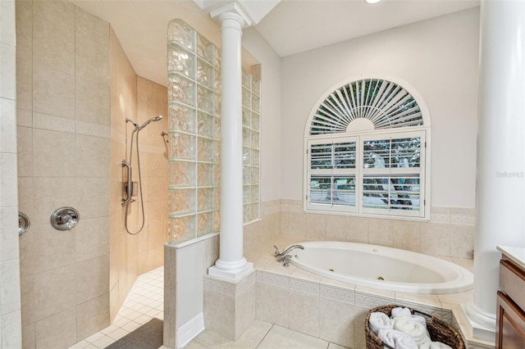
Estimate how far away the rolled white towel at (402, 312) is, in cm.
148.1
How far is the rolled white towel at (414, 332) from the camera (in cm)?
133.9
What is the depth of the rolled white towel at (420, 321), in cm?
141.7
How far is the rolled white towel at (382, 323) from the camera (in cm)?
142.8
